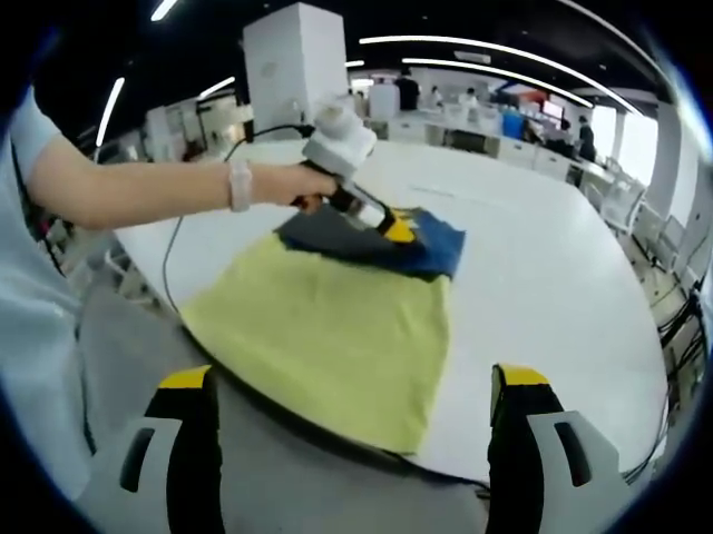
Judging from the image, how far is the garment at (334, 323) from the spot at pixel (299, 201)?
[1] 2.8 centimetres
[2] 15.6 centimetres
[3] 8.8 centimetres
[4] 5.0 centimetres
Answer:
2
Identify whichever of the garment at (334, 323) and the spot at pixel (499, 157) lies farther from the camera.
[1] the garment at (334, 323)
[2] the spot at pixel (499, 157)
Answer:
2
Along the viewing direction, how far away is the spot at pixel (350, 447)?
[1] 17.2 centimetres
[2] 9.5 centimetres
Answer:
1
